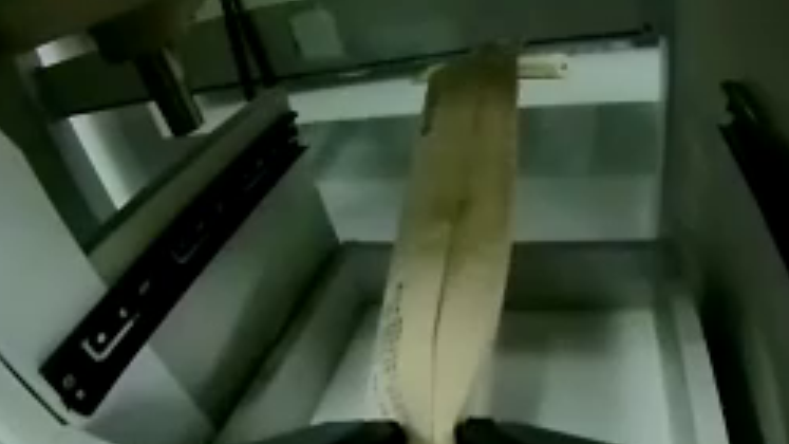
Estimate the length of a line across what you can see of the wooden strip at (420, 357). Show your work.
Real size ≈ 2.6 cm
Opposite edges: (378, 355), (485, 361)
Apparent size = sqrt((485 - 378)^2 + (361 - 355)^2) = 107 px
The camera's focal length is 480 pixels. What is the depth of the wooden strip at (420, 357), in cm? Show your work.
Depth = focal length * real size / apparent size = 480 * 2.6 / 107 = 11.7 cm
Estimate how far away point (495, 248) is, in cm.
12.2
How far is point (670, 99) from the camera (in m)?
0.404
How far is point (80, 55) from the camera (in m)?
0.522
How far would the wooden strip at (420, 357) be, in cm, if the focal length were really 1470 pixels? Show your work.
Depth = focal length * real size / apparent size = 1470 * 2.6 / 107 = 35.7 cm
